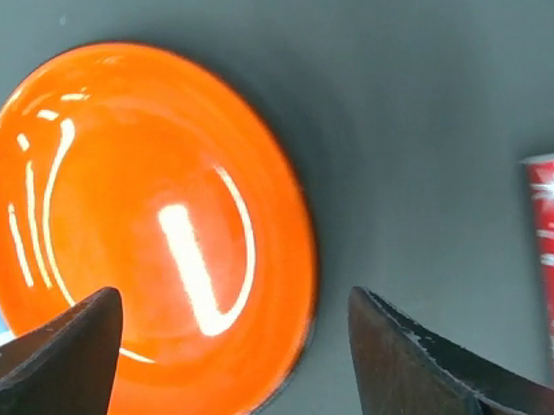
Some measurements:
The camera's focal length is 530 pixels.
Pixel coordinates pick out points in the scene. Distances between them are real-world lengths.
- dist point (x=274, y=91) to point (x=59, y=143): 3.5 in
- point (x=460, y=284) depth (from camera): 7.0 in
- point (x=59, y=143) depth: 8.1 in
- point (x=460, y=284) ↔ point (x=436, y=295) distance: 0.3 in
